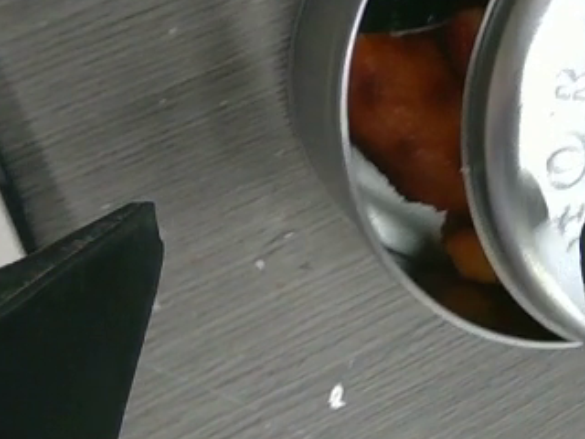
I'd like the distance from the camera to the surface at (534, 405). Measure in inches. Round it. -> around 11 inches
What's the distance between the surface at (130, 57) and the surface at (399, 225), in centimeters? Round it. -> around 10 centimeters
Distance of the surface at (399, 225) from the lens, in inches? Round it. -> around 9 inches
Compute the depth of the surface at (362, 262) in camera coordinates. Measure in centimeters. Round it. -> around 24 centimeters
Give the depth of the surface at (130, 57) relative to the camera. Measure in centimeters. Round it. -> around 21 centimeters
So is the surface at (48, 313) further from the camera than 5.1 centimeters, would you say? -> yes
